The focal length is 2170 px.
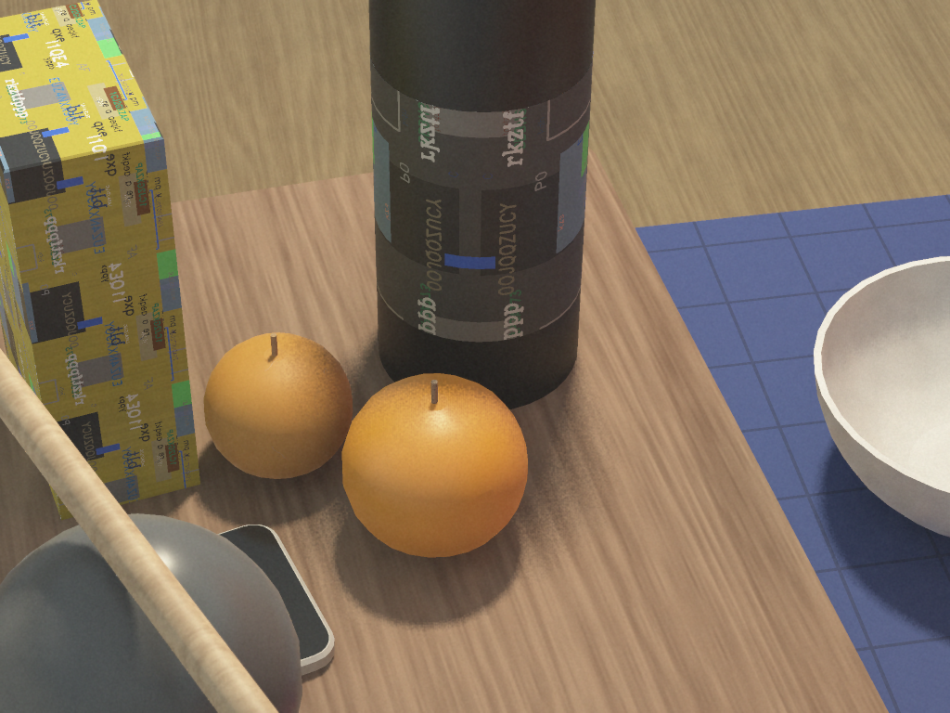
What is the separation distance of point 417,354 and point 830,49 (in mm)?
1507

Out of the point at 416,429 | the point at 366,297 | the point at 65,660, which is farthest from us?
the point at 366,297

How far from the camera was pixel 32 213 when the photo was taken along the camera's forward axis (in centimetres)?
77.5

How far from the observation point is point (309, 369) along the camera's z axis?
2.839ft

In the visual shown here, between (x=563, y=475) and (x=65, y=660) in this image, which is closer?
(x=65, y=660)

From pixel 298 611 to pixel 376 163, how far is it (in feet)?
0.603

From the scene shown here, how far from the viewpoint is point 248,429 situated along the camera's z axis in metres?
0.859

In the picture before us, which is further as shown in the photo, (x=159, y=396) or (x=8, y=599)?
(x=159, y=396)

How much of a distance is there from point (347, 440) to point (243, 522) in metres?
0.064

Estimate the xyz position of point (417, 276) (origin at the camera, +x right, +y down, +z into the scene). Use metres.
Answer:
(-0.024, -0.033, 0.886)

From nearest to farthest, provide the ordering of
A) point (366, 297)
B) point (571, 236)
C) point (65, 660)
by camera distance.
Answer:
point (65, 660) → point (571, 236) → point (366, 297)

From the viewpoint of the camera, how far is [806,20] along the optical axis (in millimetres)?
2370

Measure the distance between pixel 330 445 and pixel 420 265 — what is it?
3.21 inches

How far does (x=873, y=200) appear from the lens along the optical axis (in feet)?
6.982

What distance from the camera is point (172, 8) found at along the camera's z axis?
2.378 metres

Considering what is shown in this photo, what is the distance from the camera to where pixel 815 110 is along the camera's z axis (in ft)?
7.359

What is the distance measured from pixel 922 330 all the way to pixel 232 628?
0.546 meters

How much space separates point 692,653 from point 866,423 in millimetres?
141

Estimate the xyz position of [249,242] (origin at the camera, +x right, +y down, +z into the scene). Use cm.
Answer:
(-10.5, -5.3, 101.1)

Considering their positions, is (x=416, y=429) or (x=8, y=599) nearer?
(x=8, y=599)

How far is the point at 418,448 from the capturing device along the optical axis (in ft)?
2.685

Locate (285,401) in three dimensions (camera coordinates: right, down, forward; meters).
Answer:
(-0.075, 0.018, 0.857)

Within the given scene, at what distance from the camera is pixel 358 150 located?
2183 mm
